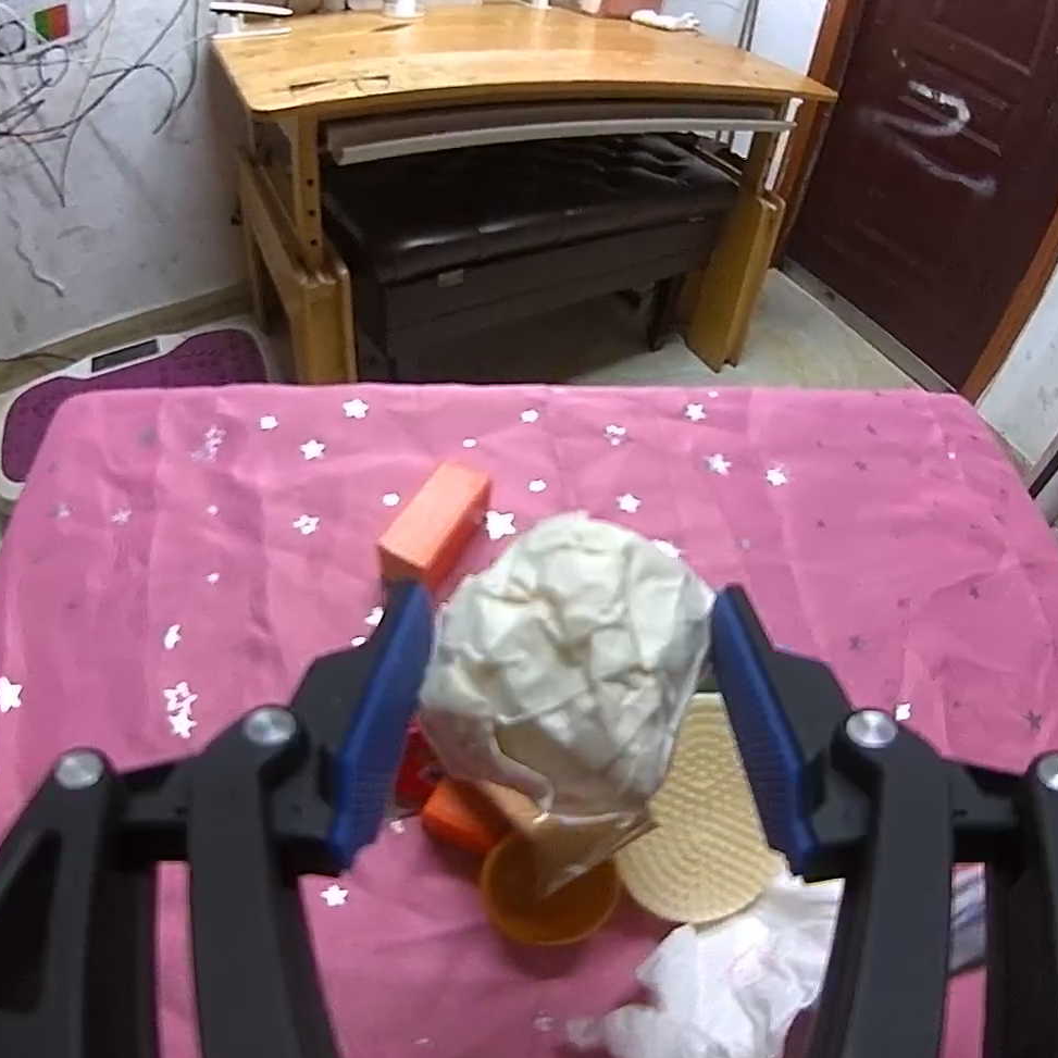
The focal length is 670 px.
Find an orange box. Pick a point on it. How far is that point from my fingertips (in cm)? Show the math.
Where the fingertips would meet: pixel (568, 616), depth ≈ 13.1 cm
Orange box: pixel (428, 534), depth ≈ 25.4 cm
Ahead = object depth - fingertip depth = 25.4 - 13.1 = 12.3 cm
Right of the fingertips ≈ -5.4 cm
Down from the fingertips ≈ 0.1 cm
Total distance = sqrt(ahead^2 + right^2 + down^2) = sqrt(12.3^2 + (-5.4)^2 + 0.1^2) = 13.4 cm
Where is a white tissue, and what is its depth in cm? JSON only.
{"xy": [568, 657], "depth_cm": 9.8}
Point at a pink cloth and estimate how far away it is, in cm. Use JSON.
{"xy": [181, 538], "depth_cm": 25.5}
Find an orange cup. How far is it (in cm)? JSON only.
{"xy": [580, 907], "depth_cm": 16.4}
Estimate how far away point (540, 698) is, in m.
0.10
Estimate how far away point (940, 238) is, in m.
1.57
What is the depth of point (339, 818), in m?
0.07
